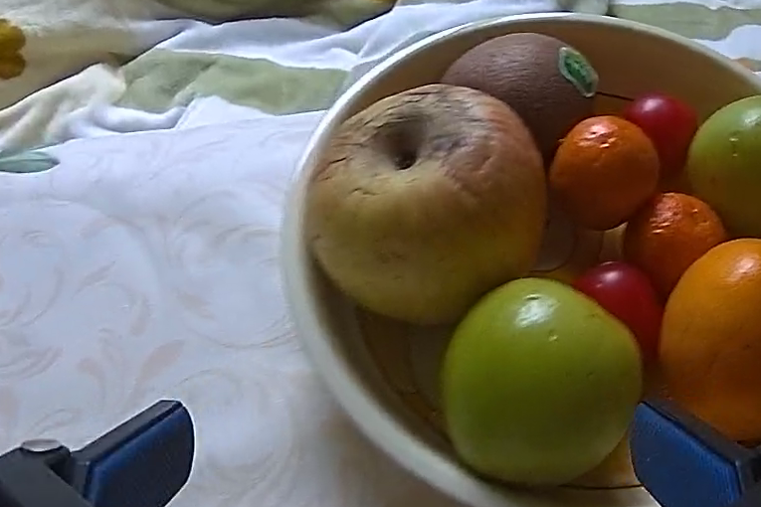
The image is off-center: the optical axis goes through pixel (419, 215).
Along the camera axes (x right, y down, z forward), how far is the kiwi from the camera in each direction? Give signed values in cm.
Answer: 4.3, -5.5, 24.2
Estimate the camera-relative 3D coordinates of the brownish apple. Units: cm. Axes: x right, y down, z forward.
Answer: 0.5, -1.3, 19.0
